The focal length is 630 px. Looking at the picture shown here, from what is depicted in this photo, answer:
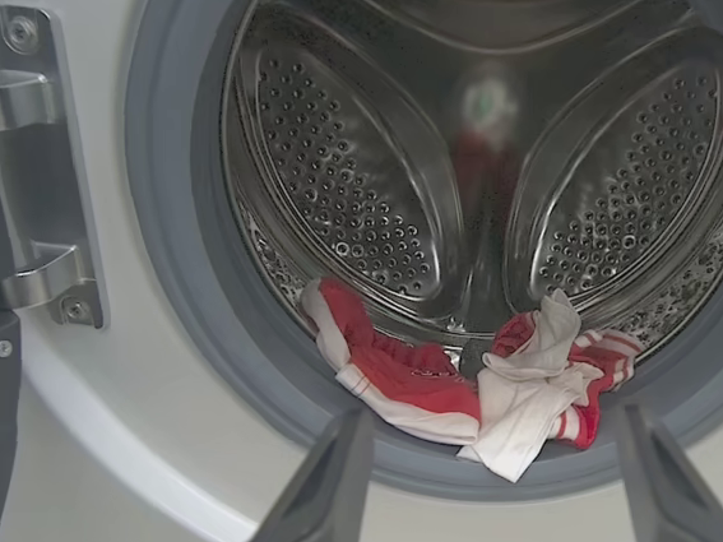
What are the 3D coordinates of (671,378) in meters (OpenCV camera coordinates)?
(0.156, 0.053, 0.291)

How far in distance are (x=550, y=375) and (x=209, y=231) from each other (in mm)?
191

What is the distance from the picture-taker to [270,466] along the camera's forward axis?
34.5cm

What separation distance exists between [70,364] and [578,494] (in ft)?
0.891

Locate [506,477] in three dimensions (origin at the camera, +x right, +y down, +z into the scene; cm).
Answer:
(7.8, 11.2, 32.2)

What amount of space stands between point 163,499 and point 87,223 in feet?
0.488

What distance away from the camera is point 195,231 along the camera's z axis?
0.999 ft

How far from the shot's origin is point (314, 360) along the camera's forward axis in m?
0.337

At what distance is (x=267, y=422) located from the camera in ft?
1.091

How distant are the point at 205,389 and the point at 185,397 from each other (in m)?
0.012

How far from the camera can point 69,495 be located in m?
0.345

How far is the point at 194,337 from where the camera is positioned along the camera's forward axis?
310mm

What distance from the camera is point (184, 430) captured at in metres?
0.339

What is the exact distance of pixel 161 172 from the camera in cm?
29.5

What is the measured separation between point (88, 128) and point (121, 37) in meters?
0.040

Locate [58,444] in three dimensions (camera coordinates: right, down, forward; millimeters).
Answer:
(-149, 87, 329)

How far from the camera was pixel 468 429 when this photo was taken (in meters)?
0.320

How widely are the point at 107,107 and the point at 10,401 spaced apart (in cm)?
13.1
